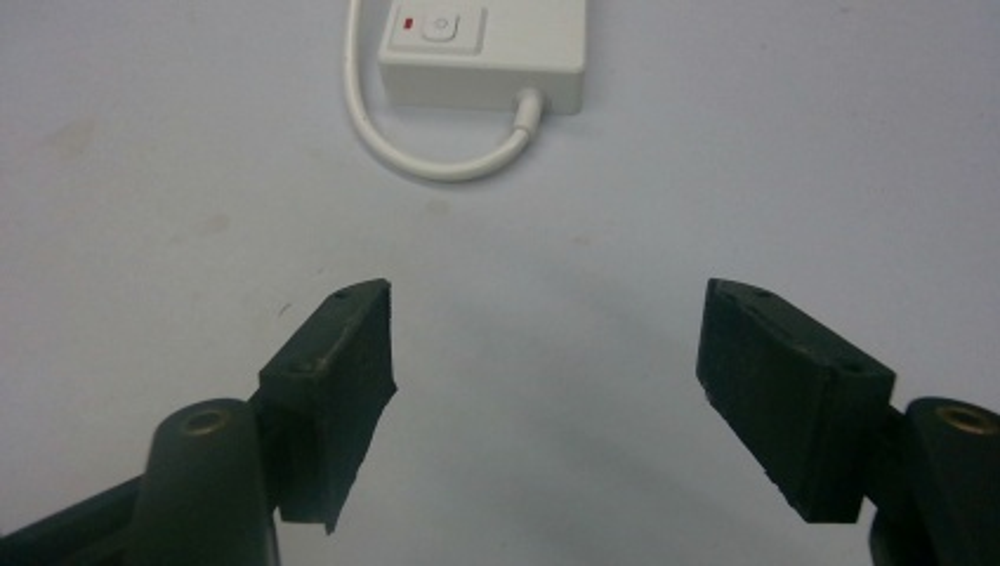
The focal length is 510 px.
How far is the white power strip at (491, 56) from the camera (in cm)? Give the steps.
Actual size ≈ 8.2 cm
Edge pixels: (380, 56), (583, 56)
Size in the image = 583 - 380 = 203 px
Distance from the camera = focal length × actual size / size in the image = 510 × 8.2 / 203 = 20.6 cm
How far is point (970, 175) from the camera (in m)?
0.207
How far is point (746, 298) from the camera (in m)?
0.089
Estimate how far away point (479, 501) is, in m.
0.160
